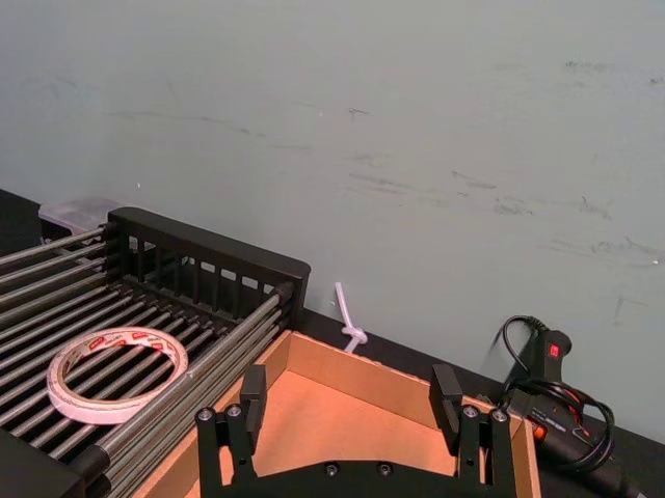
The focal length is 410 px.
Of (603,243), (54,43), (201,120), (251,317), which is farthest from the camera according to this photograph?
(54,43)

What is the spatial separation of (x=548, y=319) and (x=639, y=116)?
180 millimetres

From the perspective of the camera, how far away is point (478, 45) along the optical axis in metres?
0.33

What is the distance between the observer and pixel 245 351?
29.4cm

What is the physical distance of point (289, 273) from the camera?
1.130 feet

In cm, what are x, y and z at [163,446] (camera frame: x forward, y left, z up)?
(21.4, 9.0, -10.1)

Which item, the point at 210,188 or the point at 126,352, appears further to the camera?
the point at 210,188

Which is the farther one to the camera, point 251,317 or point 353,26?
point 353,26

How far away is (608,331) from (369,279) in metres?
0.22

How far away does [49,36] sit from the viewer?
0.51 meters

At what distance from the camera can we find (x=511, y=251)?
368 mm

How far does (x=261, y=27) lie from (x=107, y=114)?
0.25 metres

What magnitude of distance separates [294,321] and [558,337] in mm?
235

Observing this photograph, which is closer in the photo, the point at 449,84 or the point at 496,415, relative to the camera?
the point at 496,415

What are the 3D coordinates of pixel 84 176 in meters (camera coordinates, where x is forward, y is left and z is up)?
(0.560, 0.345, 0.108)

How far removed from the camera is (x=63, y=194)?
23.17 inches

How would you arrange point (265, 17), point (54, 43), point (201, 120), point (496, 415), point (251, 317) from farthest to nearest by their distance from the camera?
point (54, 43)
point (201, 120)
point (265, 17)
point (251, 317)
point (496, 415)

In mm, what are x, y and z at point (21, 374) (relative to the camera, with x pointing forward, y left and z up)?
(293, 227, -86)

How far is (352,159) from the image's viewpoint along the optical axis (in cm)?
39.9

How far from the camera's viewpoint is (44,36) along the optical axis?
1.695ft

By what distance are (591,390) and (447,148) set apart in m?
0.26

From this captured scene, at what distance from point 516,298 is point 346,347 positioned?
0.17m

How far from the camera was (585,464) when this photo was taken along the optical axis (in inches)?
11.51
